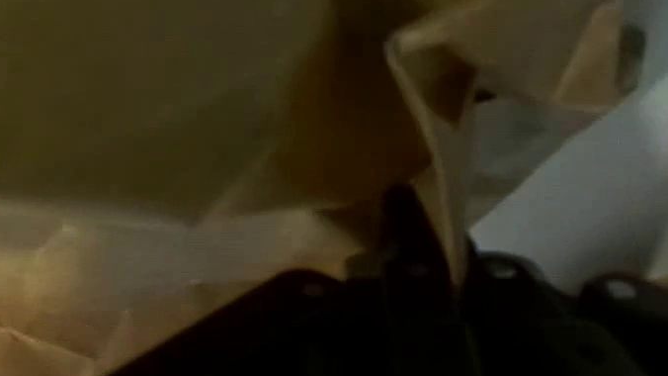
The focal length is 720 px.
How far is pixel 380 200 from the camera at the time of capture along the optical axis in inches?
6.60

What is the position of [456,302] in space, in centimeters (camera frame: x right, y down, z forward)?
(1.9, 1.8, 11.8)

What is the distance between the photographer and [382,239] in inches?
5.95

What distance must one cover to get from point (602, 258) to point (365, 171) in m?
0.107

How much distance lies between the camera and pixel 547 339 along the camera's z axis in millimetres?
103

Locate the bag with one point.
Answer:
[88,32]

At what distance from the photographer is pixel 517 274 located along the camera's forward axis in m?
0.130

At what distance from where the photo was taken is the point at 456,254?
0.138m

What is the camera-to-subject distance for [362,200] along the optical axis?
16.5 centimetres

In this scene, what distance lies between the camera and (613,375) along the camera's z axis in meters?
0.096

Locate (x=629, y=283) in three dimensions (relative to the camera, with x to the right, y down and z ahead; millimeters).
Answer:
(49, 16, 125)

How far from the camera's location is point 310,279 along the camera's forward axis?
12.1cm
